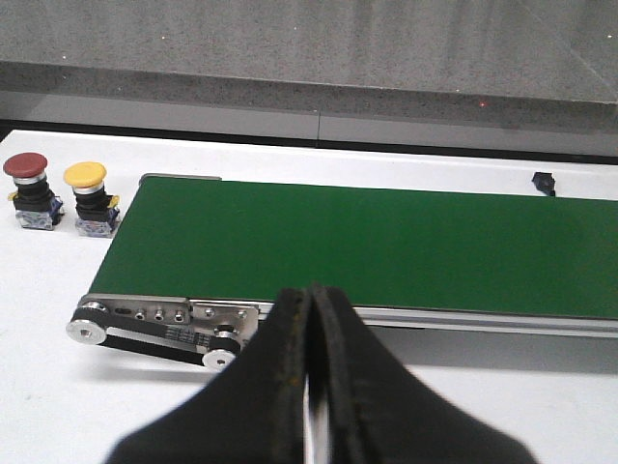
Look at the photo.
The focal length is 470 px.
What distance separates the yellow button @ (82, 174) from the camera? Use millimeters. Reply in plain English.
Approximately 462 mm.
What's the minimum gripper opening that fits around the yellow button @ (82, 174)? Use millimeters. Reply in plain English.
Around 38 mm, I'd say.
